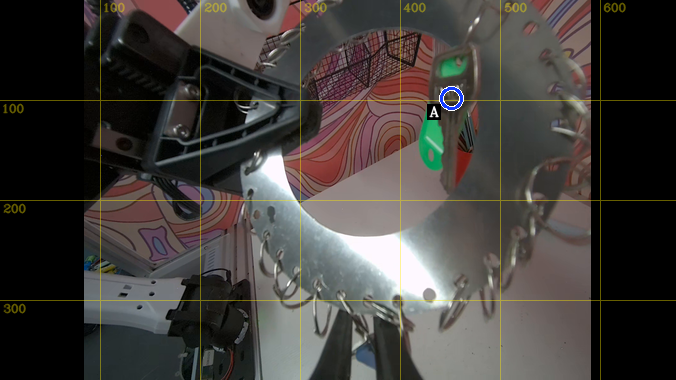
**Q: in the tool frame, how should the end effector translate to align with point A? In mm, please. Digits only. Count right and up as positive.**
+37, +80

